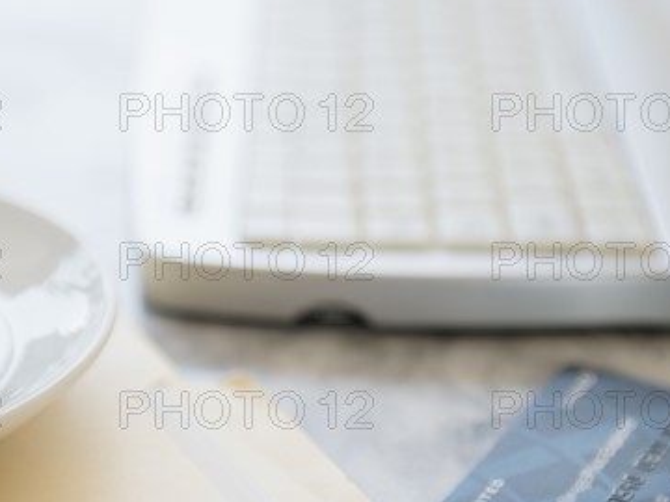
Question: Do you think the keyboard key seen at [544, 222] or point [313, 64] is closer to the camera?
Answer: the keyboard key seen at [544, 222]

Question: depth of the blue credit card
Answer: 49.8 centimeters

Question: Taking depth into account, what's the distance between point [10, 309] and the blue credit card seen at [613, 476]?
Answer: 15.1 centimeters

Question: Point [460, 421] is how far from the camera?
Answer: 52.3 centimeters

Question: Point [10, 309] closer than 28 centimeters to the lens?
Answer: nope

